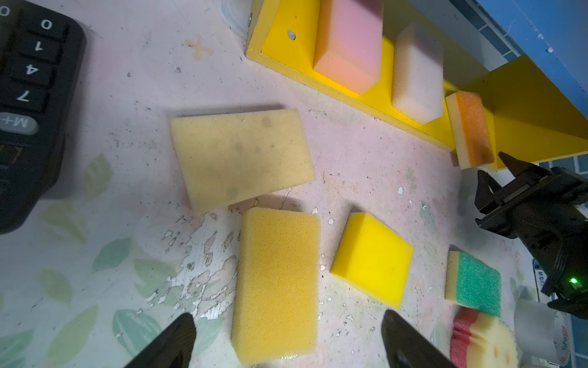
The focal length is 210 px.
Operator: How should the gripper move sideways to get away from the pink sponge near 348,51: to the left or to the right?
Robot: left
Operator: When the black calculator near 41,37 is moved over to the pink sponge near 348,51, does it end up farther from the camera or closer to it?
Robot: farther
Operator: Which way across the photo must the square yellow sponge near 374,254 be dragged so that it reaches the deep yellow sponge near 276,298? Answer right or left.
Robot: left
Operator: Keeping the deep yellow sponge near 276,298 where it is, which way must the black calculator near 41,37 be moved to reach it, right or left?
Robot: right
